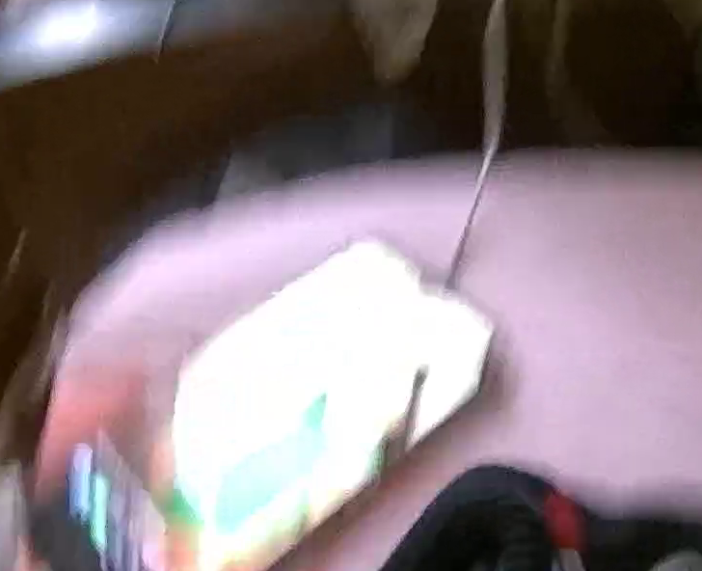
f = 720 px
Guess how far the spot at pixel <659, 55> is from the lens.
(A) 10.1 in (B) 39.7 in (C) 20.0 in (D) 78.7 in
(C)
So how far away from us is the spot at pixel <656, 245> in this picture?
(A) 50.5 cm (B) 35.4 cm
(B)
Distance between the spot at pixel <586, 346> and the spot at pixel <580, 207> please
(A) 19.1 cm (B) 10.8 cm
(B)
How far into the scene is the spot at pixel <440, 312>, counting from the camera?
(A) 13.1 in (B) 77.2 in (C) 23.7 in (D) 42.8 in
(A)
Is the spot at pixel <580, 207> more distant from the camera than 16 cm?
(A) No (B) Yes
(B)
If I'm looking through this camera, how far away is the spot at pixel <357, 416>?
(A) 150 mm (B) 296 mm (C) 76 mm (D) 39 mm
(B)
